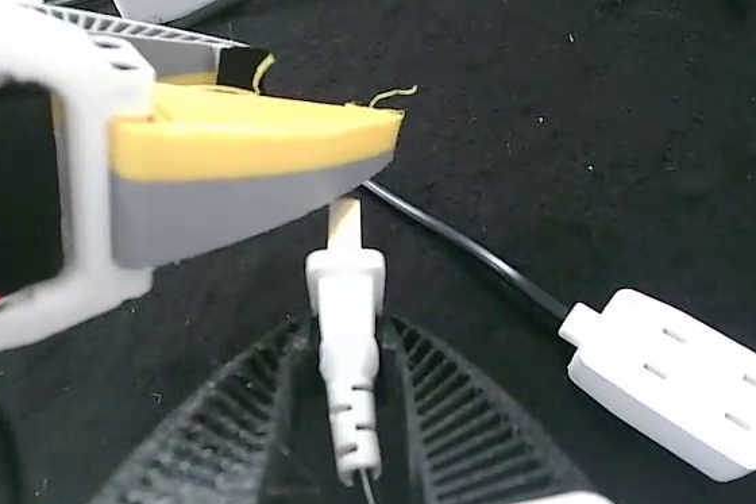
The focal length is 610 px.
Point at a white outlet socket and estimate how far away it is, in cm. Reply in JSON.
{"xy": [683, 381], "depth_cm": 15.2}
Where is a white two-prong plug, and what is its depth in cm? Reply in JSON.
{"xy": [344, 306], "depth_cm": 11.6}
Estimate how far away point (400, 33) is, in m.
0.25
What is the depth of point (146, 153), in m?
0.08
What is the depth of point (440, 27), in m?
0.25
